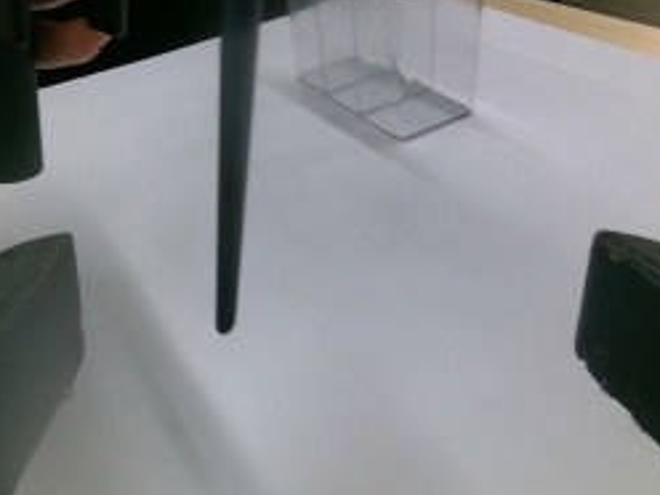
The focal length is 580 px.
* **the point at x=387, y=46 or the point at x=102, y=105 farther away:** the point at x=102, y=105
* **the point at x=299, y=182 / the point at x=498, y=403 distance:** 16 centimetres
* **dist the point at x=102, y=105 to the point at x=477, y=184:** 29 centimetres
* **distance camera to the point at x=509, y=6:** 56 centimetres
* **estimated depth of the point at x=299, y=182:** 32 centimetres
* **the point at x=451, y=25 z distance from camera:** 32 centimetres
* **distance camera to the point at x=477, y=184:** 30 centimetres
